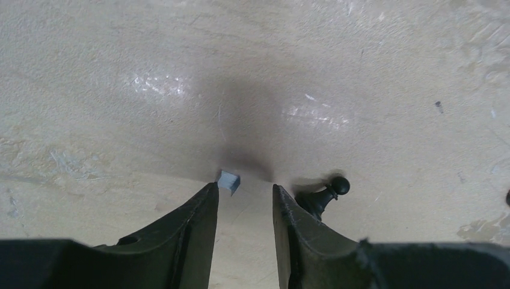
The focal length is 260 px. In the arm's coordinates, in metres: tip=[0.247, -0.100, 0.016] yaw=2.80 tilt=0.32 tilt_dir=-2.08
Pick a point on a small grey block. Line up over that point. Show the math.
Small grey block: at (229, 180)
Where the gripper would land: (244, 180)
Gap right in the image ≈ -0.009 m
Gap up in the image ≈ 0.001 m
Image right, in the arm's axes = (cos(yaw), sin(yaw)) = (cos(2.80), sin(2.80)) = (-0.942, 0.335)
Image up, in the arm's axes = (-sin(yaw), cos(yaw)) = (-0.335, -0.942)
Move = gap right × image right + gap up × image up = -0.009 × (-0.942, 0.335) + 0.001 × (-0.335, -0.942) = (0.008, -0.004) m
Goal = tip + move = (0.247, -0.100) + (0.008, -0.004) = (0.255, -0.104) m
Length of the move = √(0.008² + (-0.004)²) = 0.009 m
Lined up before the move (within 0.02 m)? 0.009 < 0.02, so yes
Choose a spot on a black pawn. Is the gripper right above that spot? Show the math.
Black pawn: at (314, 201)
Where the gripper would land: (244, 180)
Gap right in the image ≈ 0.042 m
Gap up in the image ≈ -0.010 m
Image right, in the arm's axes = (cos(yaw), sin(yaw)) = (cos(2.80), sin(2.80)) = (-0.942, 0.335)
Image up, in the arm's axes = (-sin(yaw), cos(yaw)) = (-0.335, -0.942)
Move = gap right × image right + gap up × image up = 0.042 × (-0.942, 0.335) + (-0.010) × (-0.335, -0.942) = (-0.036, 0.023) m
Goal = tip + move = (0.247, -0.100) + (-0.036, 0.023) = (0.211, -0.077) m
Length of the move = √((-0.036)² + 0.023²) = 0.043 m
Lined up (within 0.02 m)? 0.043 ≥ 0.02, so no
